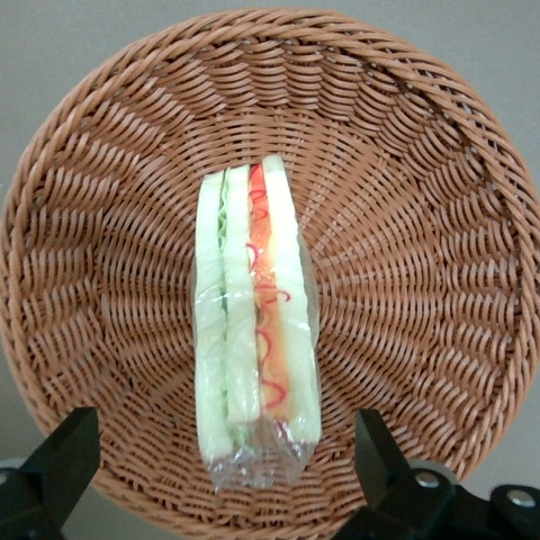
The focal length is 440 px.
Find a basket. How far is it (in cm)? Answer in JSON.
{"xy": [423, 225], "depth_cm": 26.0}
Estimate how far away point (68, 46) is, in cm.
26.4
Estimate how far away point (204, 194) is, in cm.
22.9
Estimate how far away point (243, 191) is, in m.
0.218
